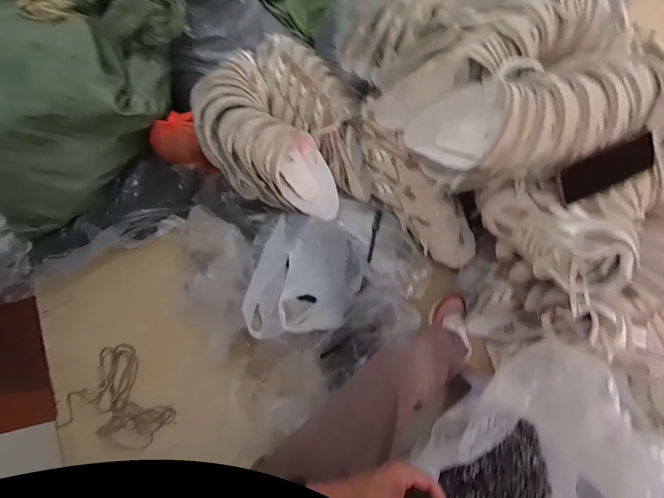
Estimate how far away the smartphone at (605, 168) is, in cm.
51.3
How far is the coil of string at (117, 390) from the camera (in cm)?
83.1
